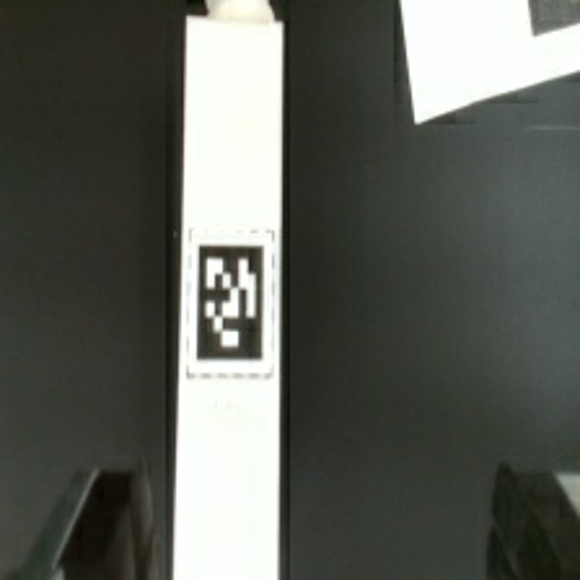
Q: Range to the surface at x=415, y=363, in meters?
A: roughly 0.157 m
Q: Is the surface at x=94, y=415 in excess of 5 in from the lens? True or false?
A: true
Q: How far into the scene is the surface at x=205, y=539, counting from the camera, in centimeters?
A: roughly 12.2 cm
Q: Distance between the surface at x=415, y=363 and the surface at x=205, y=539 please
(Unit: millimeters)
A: roughly 85 mm
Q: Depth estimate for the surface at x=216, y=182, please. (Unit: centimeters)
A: roughly 12.8 cm
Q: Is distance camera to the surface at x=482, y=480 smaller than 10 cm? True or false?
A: false
